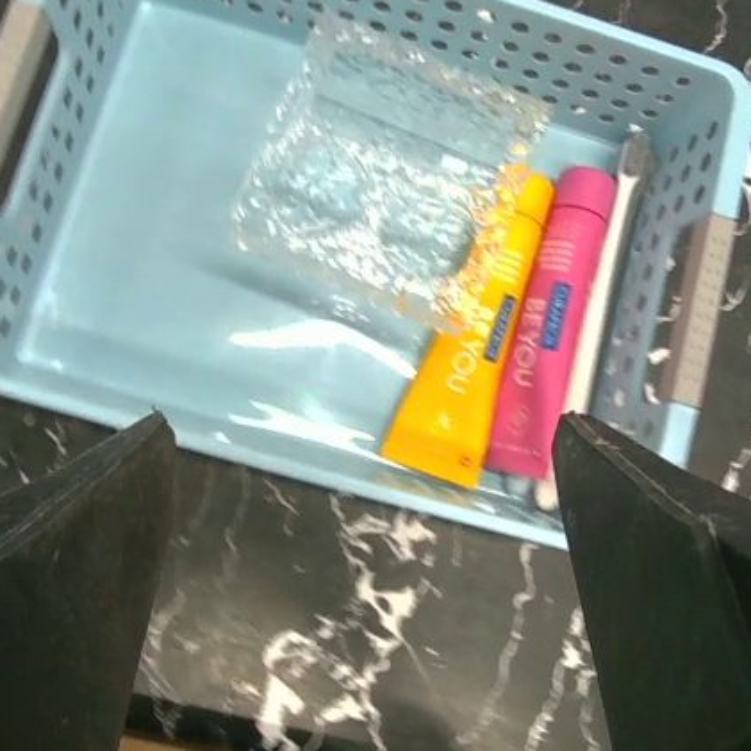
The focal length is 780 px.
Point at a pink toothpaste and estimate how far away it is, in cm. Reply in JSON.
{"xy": [536, 375], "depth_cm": 35.0}
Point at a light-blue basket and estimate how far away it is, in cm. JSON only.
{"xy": [90, 304], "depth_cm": 36.3}
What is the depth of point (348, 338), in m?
0.37
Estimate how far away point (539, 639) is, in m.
0.37
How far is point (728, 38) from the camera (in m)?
0.42
